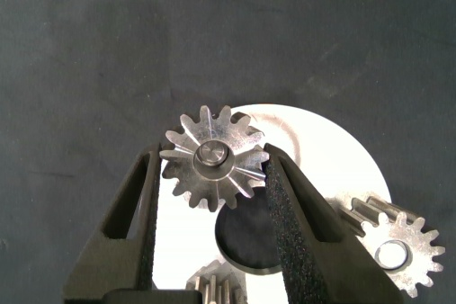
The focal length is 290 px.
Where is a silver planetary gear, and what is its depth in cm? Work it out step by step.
Pixel: (216, 157)
Endpoints: (167, 164), (264, 151)
Size in the image = sqrt((264 - 167)^2 + (164 - 151)^2) = 98 px
Actual size: about 3.8 cm
Distance = focal length * actual size / size in the image = 290 * 3.8 / 98 = 11.2 cm
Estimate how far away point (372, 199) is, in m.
0.149
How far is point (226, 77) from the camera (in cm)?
16.0
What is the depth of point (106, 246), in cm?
7.3
